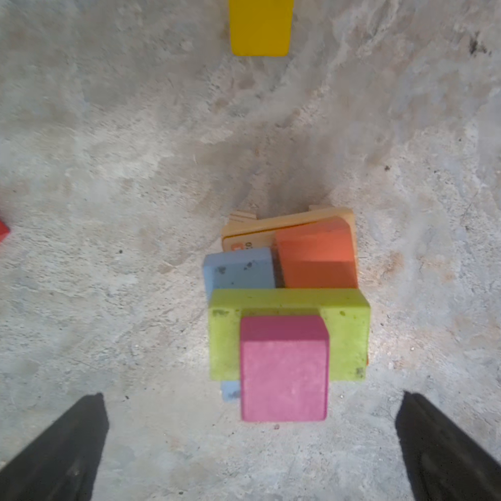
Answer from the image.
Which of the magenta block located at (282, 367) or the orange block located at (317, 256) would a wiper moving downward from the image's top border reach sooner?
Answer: the orange block
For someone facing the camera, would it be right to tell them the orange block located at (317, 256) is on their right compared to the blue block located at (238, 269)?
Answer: no
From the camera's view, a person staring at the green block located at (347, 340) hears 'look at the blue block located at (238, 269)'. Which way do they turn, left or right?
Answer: left
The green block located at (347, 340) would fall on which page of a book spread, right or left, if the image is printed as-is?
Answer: right
